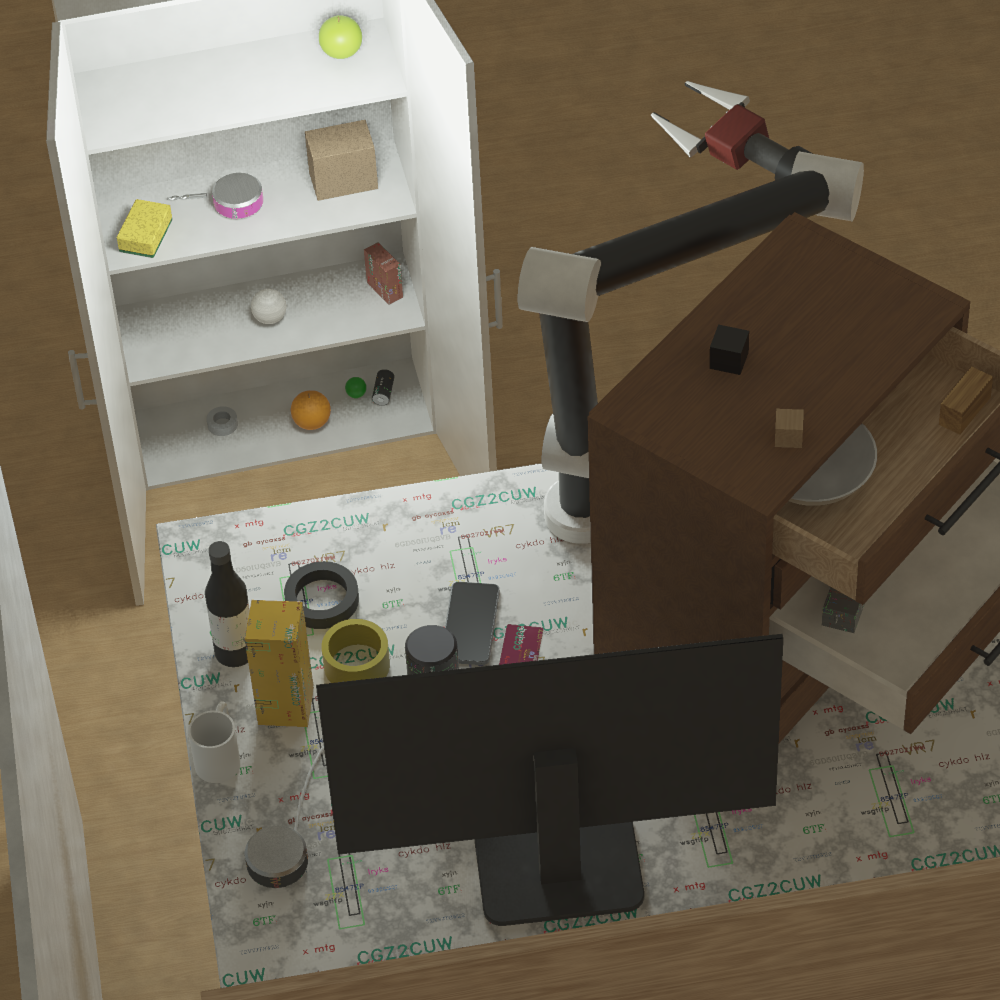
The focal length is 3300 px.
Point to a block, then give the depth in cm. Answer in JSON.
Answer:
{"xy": [965, 400], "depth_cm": 439.8}

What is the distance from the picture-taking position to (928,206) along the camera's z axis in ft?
20.839

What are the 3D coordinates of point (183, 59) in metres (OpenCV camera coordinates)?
(-0.523, -0.728, 5.450)

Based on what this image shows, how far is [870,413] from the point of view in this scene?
14.214 ft

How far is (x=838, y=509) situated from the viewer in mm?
4340

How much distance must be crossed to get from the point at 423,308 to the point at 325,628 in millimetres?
1114

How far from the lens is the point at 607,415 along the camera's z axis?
4328mm

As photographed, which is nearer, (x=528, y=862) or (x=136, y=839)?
(x=528, y=862)

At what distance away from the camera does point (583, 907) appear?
4.455 meters

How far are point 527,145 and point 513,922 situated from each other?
2418 millimetres

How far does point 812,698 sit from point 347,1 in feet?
5.053

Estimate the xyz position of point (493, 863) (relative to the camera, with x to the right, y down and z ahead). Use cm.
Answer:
(-0.9, 49.7, 450.7)

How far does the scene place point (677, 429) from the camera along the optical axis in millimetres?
4307

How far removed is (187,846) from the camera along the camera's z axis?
5445 mm

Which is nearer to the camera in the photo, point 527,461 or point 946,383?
point 946,383

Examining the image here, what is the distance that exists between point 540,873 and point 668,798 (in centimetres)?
21.0

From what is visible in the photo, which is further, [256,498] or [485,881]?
[256,498]

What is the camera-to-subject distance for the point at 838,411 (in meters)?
4.317
